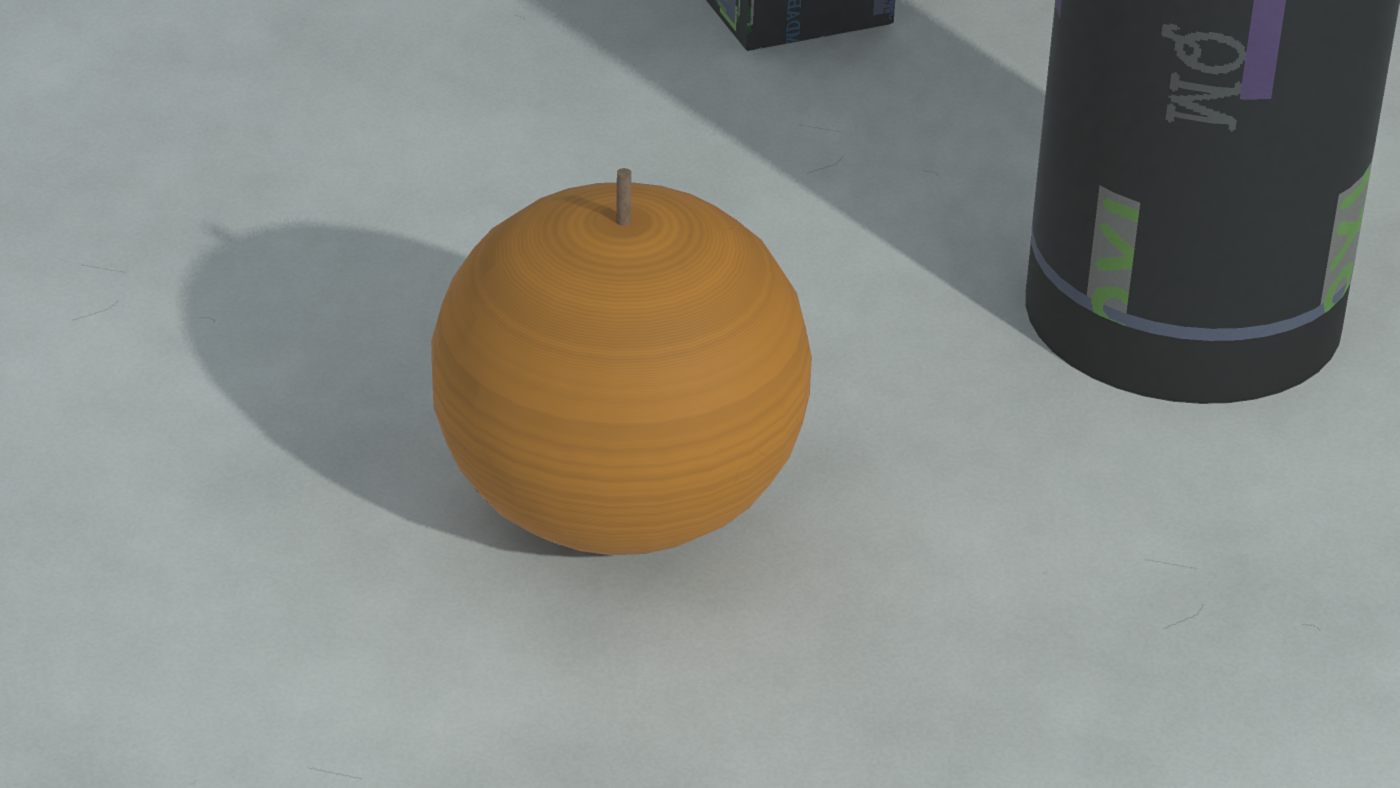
Operator: Can you tell how far the spot at pixel (554,449) is from the camera? No need to be exact. Tell me briefly.
Robot: Roughly 56 centimetres.
Operator: Can you tell how far the spot at pixel (1165,449) is from the camera? No need to be exact. Tell me briefly.
Robot: Roughly 63 centimetres.
Operator: Can you tell how far the spot at pixel (794,269) is from the camera? No need to be exact. Tell me briefly.
Robot: Roughly 67 centimetres.
